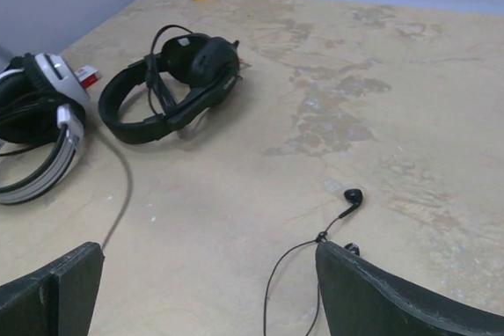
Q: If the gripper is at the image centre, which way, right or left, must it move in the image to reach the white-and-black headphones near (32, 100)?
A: left
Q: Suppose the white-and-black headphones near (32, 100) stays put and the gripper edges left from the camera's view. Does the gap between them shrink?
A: yes
